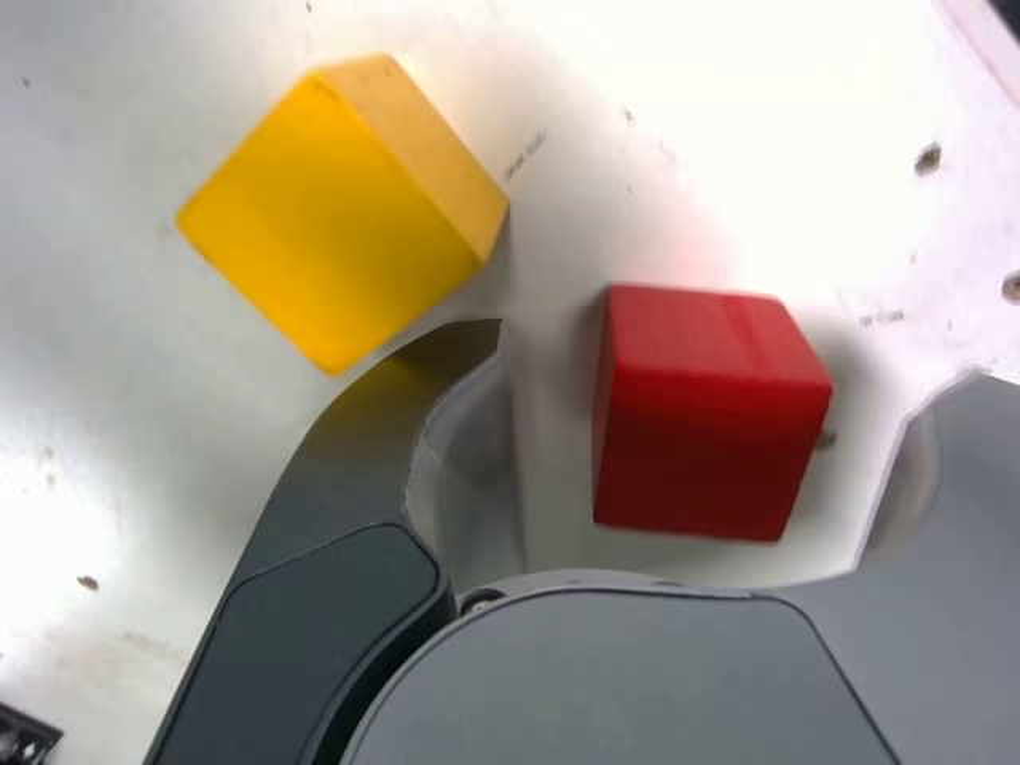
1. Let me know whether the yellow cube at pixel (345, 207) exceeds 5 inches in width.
no
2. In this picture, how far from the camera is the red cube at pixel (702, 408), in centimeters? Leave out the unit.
11
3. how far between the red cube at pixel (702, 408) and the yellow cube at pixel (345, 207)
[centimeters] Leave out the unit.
7
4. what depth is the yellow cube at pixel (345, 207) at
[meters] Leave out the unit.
0.10
